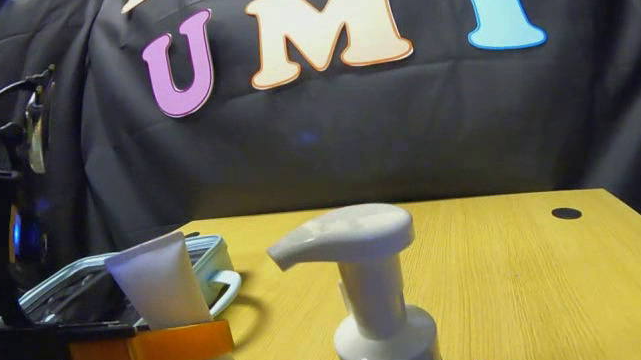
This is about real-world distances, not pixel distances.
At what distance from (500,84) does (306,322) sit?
607mm

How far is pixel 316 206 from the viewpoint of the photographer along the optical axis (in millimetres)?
781

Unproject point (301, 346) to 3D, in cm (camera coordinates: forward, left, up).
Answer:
(29.0, 2.8, -19.2)

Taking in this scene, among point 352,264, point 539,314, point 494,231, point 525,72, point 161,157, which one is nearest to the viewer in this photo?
point 352,264

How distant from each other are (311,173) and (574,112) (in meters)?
0.620

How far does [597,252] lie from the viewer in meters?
0.291

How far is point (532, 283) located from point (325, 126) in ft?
1.819

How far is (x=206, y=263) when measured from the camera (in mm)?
415

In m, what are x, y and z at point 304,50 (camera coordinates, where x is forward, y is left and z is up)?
(0.689, 0.052, 0.341)

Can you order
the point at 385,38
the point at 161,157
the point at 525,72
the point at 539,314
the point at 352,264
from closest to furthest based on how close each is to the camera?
the point at 352,264 → the point at 539,314 → the point at 525,72 → the point at 385,38 → the point at 161,157

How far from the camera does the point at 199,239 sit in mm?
499

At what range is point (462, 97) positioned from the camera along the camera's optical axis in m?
0.594

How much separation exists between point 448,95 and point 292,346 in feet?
1.912

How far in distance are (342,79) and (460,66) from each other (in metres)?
0.251

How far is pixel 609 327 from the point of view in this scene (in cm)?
16.8

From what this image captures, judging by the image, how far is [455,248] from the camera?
42.2cm

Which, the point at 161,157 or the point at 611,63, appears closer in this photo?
the point at 611,63

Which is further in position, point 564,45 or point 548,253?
point 564,45

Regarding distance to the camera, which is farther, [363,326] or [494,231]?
[494,231]

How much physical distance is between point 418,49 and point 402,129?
204 millimetres

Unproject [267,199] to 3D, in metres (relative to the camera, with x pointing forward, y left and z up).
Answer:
(0.824, 0.139, -0.054)

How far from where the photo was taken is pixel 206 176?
865mm

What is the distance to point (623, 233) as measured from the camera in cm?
30.7
